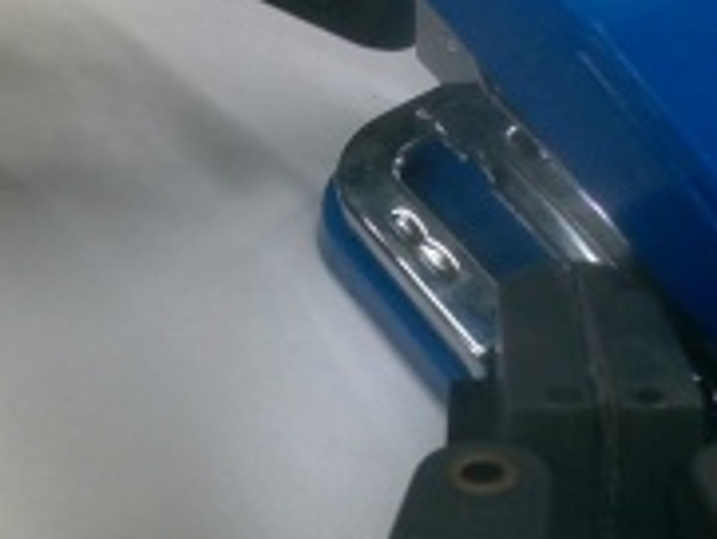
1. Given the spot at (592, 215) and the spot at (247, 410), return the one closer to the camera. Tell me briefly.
The nearer one is the spot at (592, 215).
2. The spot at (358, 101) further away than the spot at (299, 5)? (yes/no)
Yes
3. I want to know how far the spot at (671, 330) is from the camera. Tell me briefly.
Maybe 0.083 meters.
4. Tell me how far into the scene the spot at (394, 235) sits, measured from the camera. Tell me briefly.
Roughly 0.123 meters.
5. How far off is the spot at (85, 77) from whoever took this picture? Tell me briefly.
It's about 0.178 meters away.
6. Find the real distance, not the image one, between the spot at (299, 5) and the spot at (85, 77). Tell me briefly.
Roughly 0.066 meters.
